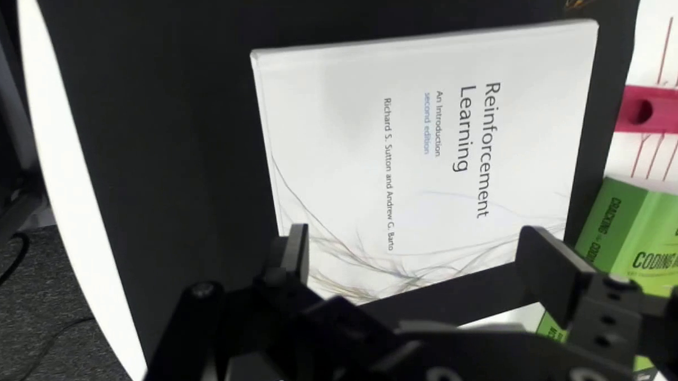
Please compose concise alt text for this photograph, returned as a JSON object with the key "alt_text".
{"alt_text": "A robotic gripper positioned near a white book on a black surface, with green books at the right."}
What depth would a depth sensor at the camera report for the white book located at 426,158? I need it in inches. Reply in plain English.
From the lens, the white book located at 426,158 is about 10.4 inches away.
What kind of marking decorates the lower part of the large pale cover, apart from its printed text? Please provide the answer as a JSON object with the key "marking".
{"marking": "thin, wispy curved lines"}
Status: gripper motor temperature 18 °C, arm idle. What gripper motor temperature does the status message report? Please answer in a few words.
18 °C
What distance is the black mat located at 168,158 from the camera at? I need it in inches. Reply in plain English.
The camera's distance to the black mat located at 168,158 comes out to 9.7 inches.
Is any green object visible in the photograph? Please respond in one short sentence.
Yes, a green object is visible on the right side of the photograph.
